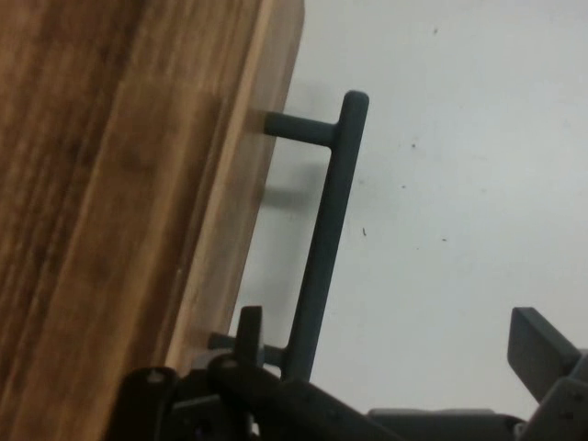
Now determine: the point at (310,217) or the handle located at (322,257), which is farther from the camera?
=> The point at (310,217).
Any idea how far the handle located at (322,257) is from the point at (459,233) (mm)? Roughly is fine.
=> 107 millimeters.
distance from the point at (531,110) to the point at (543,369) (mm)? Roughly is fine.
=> 275 millimeters.
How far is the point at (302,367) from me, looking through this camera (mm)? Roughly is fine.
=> 298 millimeters.
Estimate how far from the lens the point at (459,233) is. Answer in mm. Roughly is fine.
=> 366 millimeters.
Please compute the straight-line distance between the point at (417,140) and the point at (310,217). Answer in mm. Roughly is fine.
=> 92 millimeters.
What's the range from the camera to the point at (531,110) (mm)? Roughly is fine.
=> 383 millimeters.
